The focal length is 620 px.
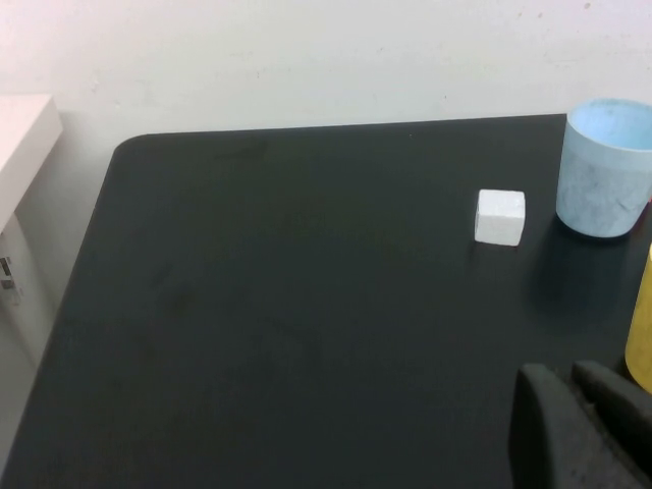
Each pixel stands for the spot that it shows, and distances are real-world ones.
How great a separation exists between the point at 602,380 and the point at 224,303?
0.362 m

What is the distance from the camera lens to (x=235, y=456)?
35.0cm

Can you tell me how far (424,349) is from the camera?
408 mm

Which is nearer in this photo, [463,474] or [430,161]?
[463,474]

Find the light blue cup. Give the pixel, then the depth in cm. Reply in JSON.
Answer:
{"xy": [608, 168], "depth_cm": 44.3}

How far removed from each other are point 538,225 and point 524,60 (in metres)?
0.206

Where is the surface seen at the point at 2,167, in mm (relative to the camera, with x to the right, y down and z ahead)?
(-286, -73, 548)

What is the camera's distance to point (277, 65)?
2.020ft

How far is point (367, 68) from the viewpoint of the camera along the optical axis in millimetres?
620

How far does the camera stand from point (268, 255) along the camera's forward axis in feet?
1.592

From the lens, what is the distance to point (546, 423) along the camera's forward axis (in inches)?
3.64

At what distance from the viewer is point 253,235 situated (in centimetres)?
50.5

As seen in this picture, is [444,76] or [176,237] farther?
[444,76]

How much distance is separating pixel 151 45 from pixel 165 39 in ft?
0.052

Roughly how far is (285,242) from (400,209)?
106mm

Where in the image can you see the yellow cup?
(642, 326)

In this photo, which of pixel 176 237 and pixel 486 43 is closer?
pixel 176 237

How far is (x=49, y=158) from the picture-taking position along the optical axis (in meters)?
0.674

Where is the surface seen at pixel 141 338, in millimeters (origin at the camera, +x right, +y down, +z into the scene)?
(-126, 60, 420)
